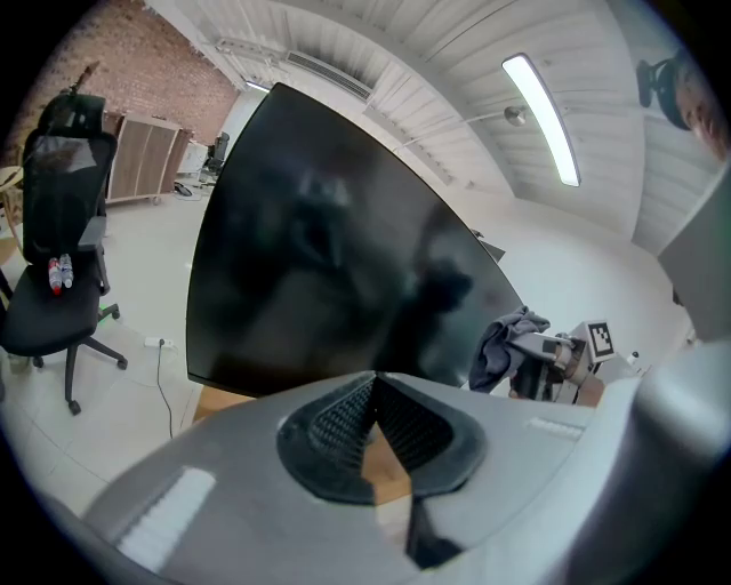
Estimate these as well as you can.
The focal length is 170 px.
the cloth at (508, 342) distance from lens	8 inches.
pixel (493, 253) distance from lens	66 inches.
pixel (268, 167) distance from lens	4 inches.
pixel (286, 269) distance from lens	6 inches.
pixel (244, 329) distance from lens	6 inches.
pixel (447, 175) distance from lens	124 inches.
